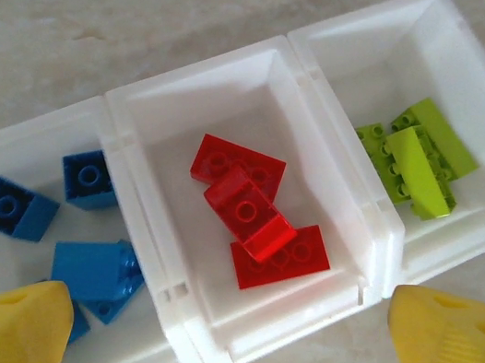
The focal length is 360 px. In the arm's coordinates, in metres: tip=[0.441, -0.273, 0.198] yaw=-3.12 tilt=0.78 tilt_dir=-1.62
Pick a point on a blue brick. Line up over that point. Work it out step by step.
Blue brick: at (21, 213)
Spot straight below the gripper: (210, 295)
Error right in the image ≈ -0.127 m
Error up in the image ≈ 0.050 m
Image right, in the arm's axes = (cos(yaw), sin(yaw)) = (cos(-3.12), sin(-3.12)) = (-1.000, -0.022)
Image up, in the arm's axes = (-sin(yaw), cos(yaw)) = (0.022, -1.000)
Move = error right × image right + error up × image up = -0.127 × (-1.000, -0.022) + 0.050 × (0.022, -1.000) = (0.128, -0.047) m
Target = tip + move = (0.441, -0.273) + (0.128, -0.047) = (0.569, -0.320) m
Length of the move = √(0.128² + (-0.047)²) = 0.136 m
Lined up before the move (within 0.02 m)? 0.136 ≥ 0.02, so no
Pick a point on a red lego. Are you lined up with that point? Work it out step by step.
Red lego: at (303, 256)
Spot straight below the gripper: (210, 295)
Error right in the image ≈ 0.063 m
Error up in the image ≈ 0.026 m
Image right, in the arm's axes = (cos(yaw), sin(yaw)) = (cos(-3.12), sin(-3.12)) = (-1.000, -0.022)
Image up, in the arm's axes = (-sin(yaw), cos(yaw)) = (0.022, -1.000)
Move = error right × image right + error up × image up = 0.063 × (-1.000, -0.022) + 0.026 × (0.022, -1.000) = (-0.062, -0.027) m
Target = tip + move = (0.441, -0.273) + (-0.062, -0.027) = (0.379, -0.300) m
Length of the move = √((-0.062)² + (-0.027)²) = 0.068 m
Lined up (within 0.02 m)? 0.068 ≥ 0.02, so no
